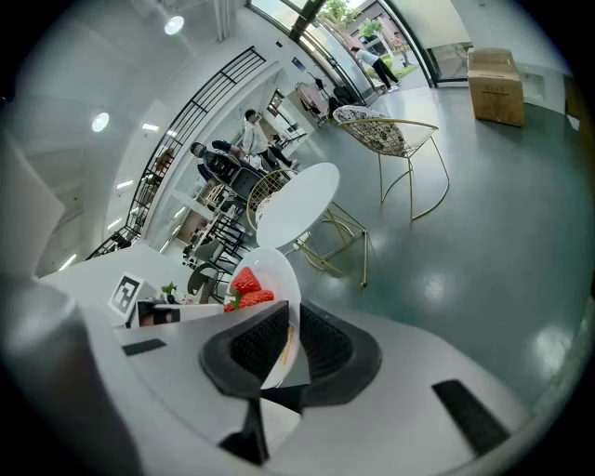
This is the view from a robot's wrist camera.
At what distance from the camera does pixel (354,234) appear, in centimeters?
Roughly 109cm from the viewpoint.
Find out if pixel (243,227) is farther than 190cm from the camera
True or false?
true
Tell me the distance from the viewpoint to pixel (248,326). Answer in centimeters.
The depth is 7cm.
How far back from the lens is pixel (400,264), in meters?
Depth: 0.73m.
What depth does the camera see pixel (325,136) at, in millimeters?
I'd say 3091mm.
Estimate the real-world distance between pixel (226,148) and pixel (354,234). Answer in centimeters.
It comes to 180cm.
